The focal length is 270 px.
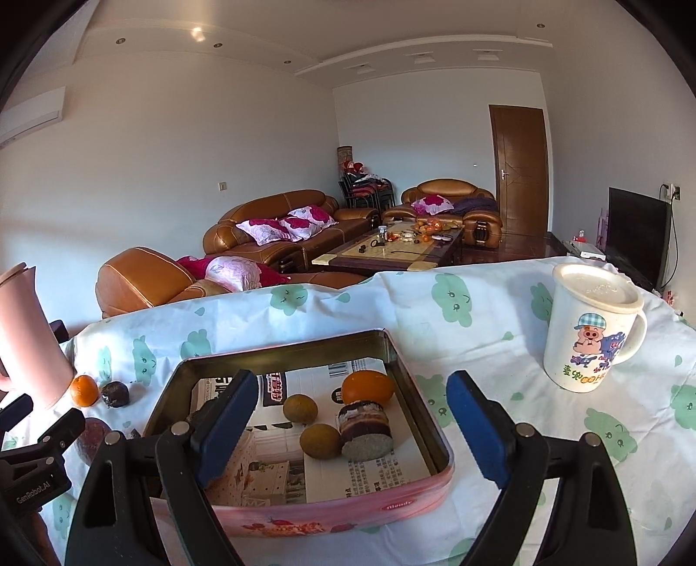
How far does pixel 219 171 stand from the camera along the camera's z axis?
238.0 centimetres

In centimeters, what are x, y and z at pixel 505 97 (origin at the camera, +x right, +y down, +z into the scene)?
(236.3, -309.0, 268.4)

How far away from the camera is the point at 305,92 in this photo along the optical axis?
320.6 cm

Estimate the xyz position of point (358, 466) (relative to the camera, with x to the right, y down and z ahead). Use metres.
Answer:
(0.005, 0.115, 0.158)

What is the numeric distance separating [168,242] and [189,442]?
8.655 feet

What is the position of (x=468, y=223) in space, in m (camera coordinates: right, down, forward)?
(1.399, -0.916, 2.892)

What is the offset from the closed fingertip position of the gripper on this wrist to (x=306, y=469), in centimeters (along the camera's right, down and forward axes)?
(-3.3, 8.2, 2.9)

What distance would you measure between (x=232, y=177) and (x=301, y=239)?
1150 millimetres

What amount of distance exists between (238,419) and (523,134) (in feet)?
15.157

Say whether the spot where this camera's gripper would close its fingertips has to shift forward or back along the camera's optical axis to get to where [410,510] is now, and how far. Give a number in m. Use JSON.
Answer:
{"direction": "back", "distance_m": 0.019}

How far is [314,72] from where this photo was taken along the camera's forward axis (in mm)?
2971

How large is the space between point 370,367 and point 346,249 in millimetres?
1664

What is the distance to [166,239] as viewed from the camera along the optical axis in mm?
2009

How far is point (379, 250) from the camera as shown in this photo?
173.8cm

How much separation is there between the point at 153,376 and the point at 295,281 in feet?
4.388

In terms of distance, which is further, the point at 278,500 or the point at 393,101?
the point at 393,101

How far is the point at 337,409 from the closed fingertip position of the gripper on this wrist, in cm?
10.1

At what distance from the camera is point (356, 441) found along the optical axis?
0.149 m

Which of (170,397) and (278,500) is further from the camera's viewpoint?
(170,397)

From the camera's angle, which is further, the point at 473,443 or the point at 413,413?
the point at 413,413

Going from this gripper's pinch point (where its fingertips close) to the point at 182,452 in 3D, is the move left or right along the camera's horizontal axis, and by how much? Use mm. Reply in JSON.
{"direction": "left", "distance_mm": 48}

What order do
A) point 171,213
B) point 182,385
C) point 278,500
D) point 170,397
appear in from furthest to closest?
point 171,213, point 182,385, point 170,397, point 278,500

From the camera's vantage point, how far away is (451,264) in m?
1.821

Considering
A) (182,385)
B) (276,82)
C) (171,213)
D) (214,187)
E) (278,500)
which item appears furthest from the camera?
(276,82)

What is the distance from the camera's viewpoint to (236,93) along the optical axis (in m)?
2.245

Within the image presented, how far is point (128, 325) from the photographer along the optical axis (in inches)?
10.73

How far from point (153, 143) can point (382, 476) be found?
282.7 cm
